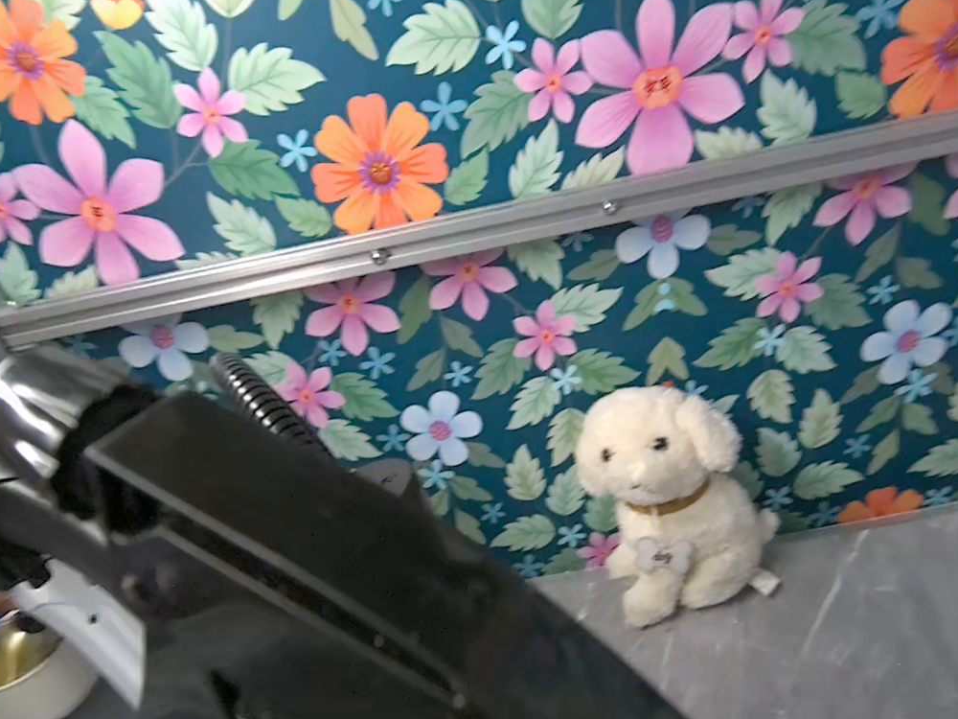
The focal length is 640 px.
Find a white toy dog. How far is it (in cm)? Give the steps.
Pixel: (659, 446)
Opposite edges: (645, 387), (710, 605)
Apparent span = √((710 - 645)² + (605 - 387)²) = 227 px
Actual span ≈ 22.0 cm
Depth = focal length · actual span / apparent span = 640 · 22.0 / 227 = 62.0 cm
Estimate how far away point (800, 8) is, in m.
0.520
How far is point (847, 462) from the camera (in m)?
0.738
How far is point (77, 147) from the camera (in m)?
0.550
